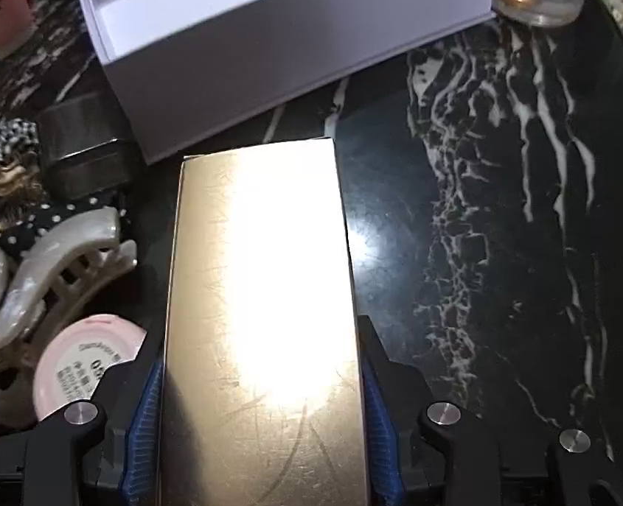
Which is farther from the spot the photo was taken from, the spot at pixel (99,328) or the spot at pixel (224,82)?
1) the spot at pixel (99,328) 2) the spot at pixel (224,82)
2

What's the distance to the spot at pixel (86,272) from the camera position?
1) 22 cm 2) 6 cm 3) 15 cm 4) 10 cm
3

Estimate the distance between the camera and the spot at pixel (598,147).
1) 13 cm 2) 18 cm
2

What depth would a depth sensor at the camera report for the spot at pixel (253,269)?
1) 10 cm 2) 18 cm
1

